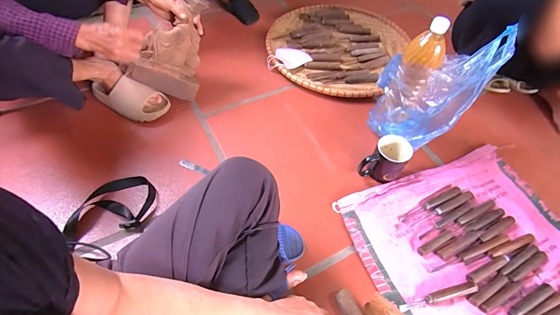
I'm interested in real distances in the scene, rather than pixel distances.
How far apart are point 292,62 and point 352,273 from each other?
0.674m

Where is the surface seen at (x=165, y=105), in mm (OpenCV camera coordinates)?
(-314, -143, 850)

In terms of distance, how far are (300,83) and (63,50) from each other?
0.593 metres

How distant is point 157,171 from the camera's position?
0.769m

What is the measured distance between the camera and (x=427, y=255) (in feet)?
2.206

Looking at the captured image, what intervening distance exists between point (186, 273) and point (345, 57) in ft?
2.837

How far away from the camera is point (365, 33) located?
114.5 centimetres

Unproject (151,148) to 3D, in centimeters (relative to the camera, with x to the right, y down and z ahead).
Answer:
(-33.7, -2.4, 81.2)

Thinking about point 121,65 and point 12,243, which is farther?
point 121,65

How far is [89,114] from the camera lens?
2.757 ft

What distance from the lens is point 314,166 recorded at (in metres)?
0.794

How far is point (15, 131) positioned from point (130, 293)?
2.315 ft

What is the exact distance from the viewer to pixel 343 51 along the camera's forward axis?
106.8 cm

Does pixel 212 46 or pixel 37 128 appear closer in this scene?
pixel 37 128

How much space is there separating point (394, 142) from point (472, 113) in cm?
37.1

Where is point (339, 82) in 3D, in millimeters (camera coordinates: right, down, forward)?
(187, -235, 972)

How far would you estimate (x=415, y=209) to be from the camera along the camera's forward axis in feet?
2.402

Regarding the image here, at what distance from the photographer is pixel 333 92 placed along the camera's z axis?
935 millimetres

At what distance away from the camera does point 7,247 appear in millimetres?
181

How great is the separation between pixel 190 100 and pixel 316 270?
56.7 cm

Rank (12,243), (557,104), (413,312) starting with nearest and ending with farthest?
(12,243) < (413,312) < (557,104)

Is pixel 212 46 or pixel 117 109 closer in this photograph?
pixel 117 109

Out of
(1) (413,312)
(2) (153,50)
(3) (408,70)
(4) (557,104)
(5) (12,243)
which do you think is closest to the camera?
(5) (12,243)
